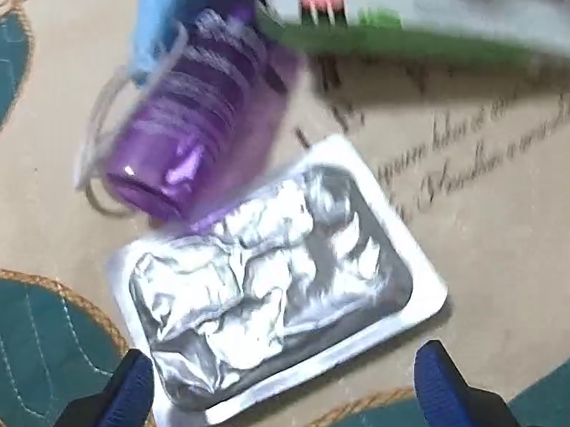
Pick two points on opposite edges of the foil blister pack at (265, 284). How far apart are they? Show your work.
Real span ≈ 6.2 cm
Edge pixels: (228, 212), (313, 378)
Apparent span = √((313 - 228)² + (378 - 212)²) = 186 px
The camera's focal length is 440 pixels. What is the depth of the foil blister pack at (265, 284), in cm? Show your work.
Distance from the camera = focal length × real span / apparent span = 440 × 6.2 / 186 = 14.7 cm
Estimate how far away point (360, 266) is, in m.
0.139
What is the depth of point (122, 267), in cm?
15.4
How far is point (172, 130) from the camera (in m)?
0.134
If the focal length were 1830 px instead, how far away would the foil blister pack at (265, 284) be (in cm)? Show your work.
Distance from the camera = focal length × real span / apparent span = 1830 × 6.2 / 186 = 61.0 cm
